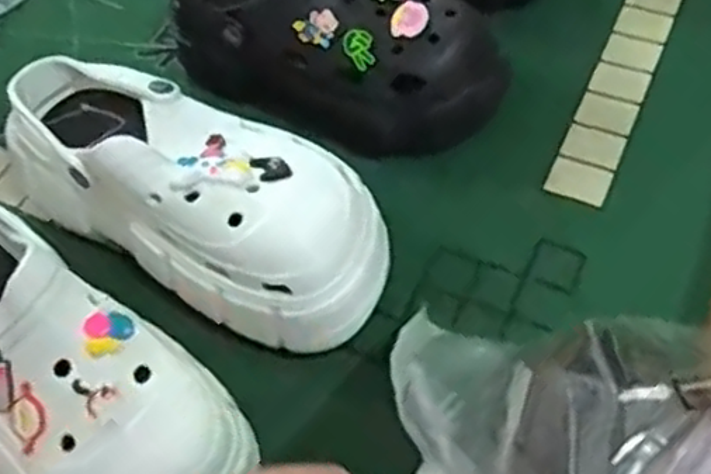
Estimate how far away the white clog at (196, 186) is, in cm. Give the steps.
Edges: (7, 96), (384, 285)
Physical size ≈ 25.9 cm
Size in the image = √((384 − 7)² + (285 − 96)²) = 422 px
Focal length ≈ 860 px
Depth = focal length × physical size / size in the image = 860 × 25.9 / 422 = 52.8 cm
